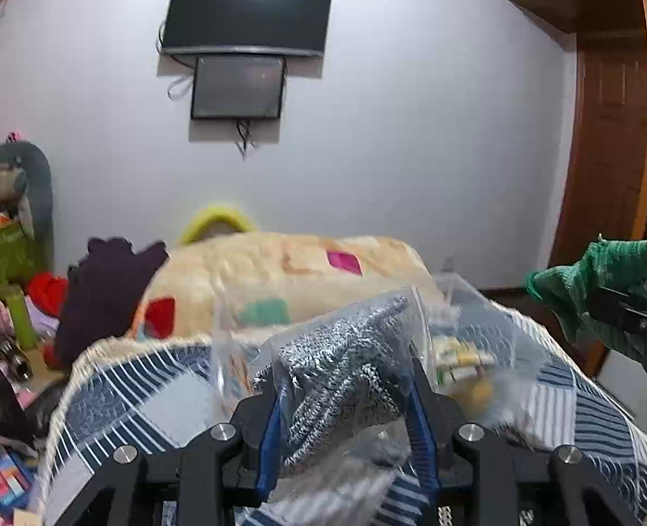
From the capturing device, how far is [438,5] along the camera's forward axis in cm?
134.5

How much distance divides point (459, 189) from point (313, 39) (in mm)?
1122

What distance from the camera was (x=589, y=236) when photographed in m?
1.651

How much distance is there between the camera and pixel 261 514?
177 millimetres

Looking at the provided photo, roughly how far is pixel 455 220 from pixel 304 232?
87.5 cm

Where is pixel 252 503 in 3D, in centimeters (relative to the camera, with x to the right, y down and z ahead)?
(-1.8, 5.6, 6.4)

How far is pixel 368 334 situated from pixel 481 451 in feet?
0.187

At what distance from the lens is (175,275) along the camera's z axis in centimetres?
68.9

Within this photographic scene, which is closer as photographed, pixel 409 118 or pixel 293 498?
pixel 293 498

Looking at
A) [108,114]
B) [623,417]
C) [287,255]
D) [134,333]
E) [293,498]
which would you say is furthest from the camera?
[108,114]

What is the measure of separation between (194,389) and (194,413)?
0.032m

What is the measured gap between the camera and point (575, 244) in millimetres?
1768

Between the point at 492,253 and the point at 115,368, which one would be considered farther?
the point at 492,253

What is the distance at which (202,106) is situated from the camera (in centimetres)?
126.1

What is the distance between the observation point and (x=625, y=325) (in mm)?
112

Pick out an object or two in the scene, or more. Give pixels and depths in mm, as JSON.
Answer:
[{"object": "wooden door", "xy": [617, 149], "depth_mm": 1369}, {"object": "beige blanket", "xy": [283, 275], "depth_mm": 733}, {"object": "blue-and-white patterned cover", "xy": [146, 396], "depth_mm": 270}]

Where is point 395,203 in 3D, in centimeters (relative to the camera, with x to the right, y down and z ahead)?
(36.7, -31.3, 170.5)

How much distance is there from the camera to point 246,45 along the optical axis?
121.0 centimetres
